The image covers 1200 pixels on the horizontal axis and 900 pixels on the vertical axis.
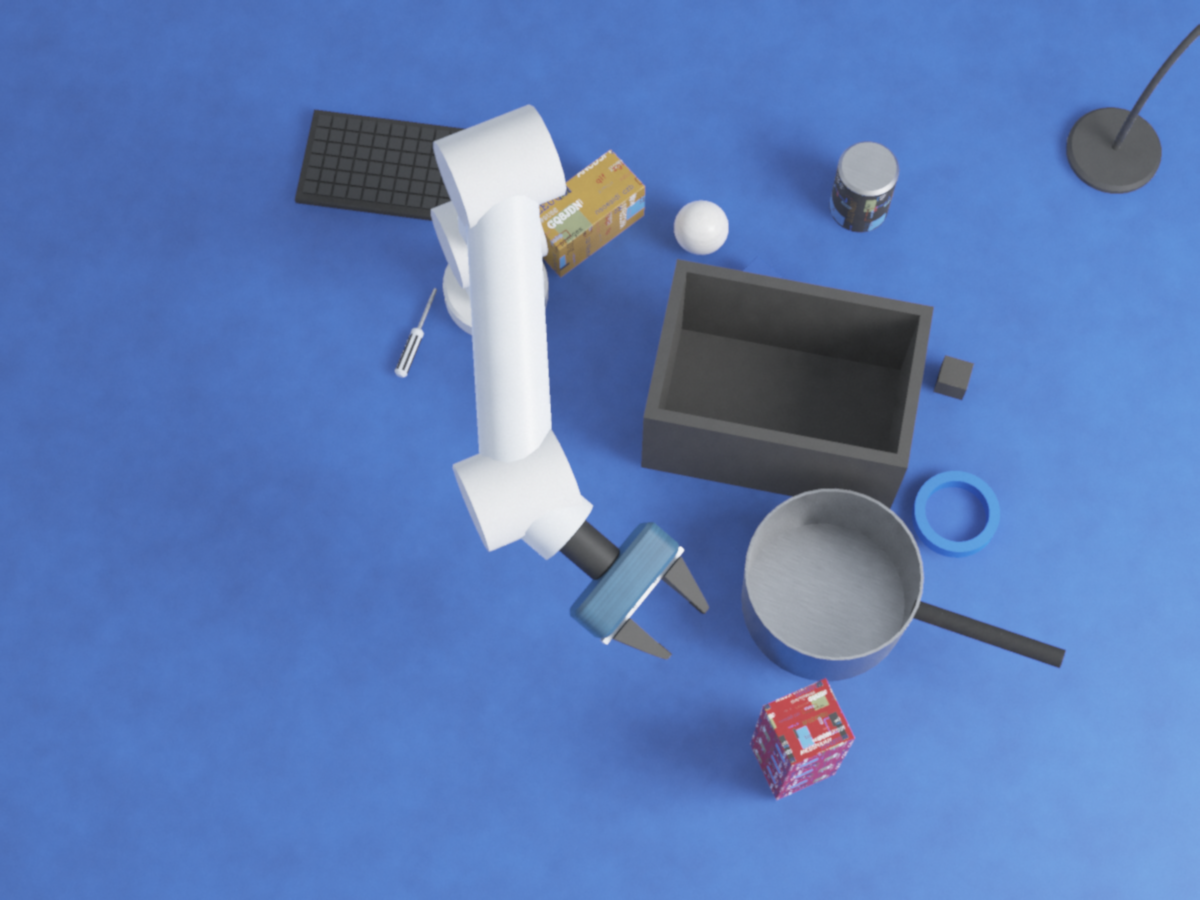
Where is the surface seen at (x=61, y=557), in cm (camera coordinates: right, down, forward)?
(-63.8, 12.7, 240.9)

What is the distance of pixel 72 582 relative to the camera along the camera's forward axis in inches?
94.42

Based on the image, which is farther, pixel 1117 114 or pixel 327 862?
pixel 1117 114

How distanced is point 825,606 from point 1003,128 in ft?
2.233

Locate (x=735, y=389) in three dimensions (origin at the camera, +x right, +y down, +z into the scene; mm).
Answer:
(165, -74, 2475)

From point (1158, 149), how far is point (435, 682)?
44.32 inches

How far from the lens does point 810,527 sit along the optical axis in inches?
95.06

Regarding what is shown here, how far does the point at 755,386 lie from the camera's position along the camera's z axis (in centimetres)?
247.7

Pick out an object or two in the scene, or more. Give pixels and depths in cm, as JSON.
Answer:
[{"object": "screwdriver", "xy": [413, 343], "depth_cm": 248.3}, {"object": "ball", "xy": [701, 227], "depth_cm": 248.3}]

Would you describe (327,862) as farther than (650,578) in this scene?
Yes

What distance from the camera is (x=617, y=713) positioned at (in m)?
2.343

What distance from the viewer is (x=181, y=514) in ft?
7.961

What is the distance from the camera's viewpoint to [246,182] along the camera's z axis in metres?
2.576

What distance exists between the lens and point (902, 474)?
2286 mm

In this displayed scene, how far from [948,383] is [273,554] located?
0.831 metres

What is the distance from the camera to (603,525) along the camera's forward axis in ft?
7.941

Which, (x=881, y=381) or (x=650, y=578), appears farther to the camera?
(x=881, y=381)

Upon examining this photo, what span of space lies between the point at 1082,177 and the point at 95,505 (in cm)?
128.4
